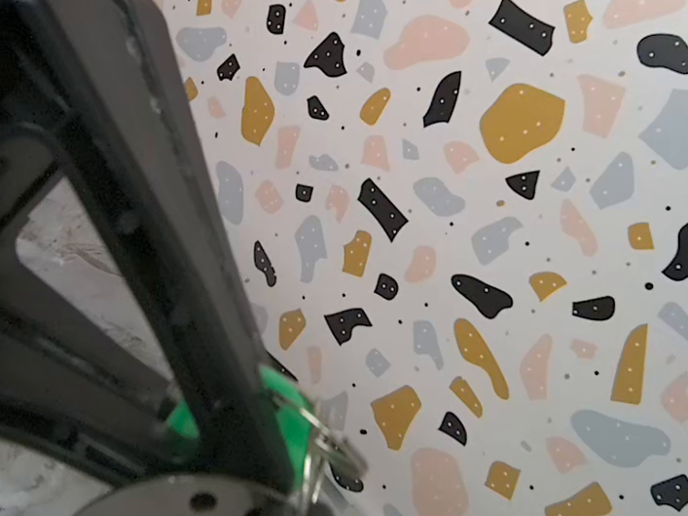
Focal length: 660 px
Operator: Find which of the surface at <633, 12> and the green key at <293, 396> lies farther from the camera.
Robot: The surface at <633, 12> is further.
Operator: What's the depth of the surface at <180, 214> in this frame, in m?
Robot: Maybe 0.091 m.
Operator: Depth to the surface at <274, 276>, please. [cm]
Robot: About 64.8 cm.
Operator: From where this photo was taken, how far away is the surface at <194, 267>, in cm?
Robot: It's 9.1 cm away.
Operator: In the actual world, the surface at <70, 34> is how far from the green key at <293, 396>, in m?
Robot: It comes to 0.061 m.
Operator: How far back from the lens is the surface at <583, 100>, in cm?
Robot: Its depth is about 50.4 cm.
